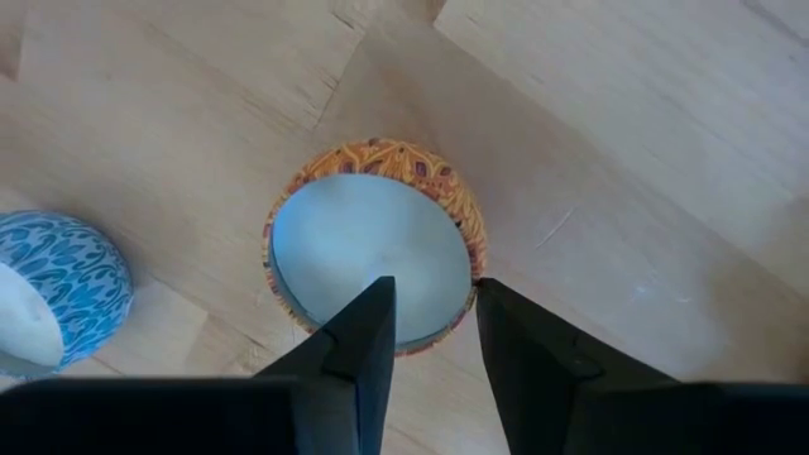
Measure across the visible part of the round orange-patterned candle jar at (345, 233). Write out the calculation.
True span: about 5.6 cm
Opposite edges: (270, 214), (483, 269)
Span in the image = sqrt((483 - 270)^2 + (269 - 214)^2) = 220 px
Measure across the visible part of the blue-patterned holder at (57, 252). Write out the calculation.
True span: about 5.4 cm
Opposite edges: (39, 211), (101, 344)
Span in the image = sqrt((101 - 39)^2 + (344 - 211)^2) = 147 px
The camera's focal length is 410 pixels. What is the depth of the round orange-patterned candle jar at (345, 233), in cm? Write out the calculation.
Distance from the camera = focal length * true span / span in the image = 410 * 5.6 / 220 = 10.4 cm
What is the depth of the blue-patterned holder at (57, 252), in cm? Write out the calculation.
Distance from the camera = focal length * true span / span in the image = 410 * 5.4 / 147 = 15.1 cm
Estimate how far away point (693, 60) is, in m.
0.11
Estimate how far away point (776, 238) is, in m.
0.12
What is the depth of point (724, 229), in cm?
12.2
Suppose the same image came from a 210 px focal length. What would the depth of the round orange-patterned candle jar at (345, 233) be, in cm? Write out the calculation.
Distance from the camera = focal length * true span / span in the image = 210 * 5.6 / 220 = 5.3 cm
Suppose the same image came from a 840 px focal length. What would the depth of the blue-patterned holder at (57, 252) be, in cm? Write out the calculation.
Distance from the camera = focal length * true span / span in the image = 840 * 5.4 / 147 = 30.9 cm
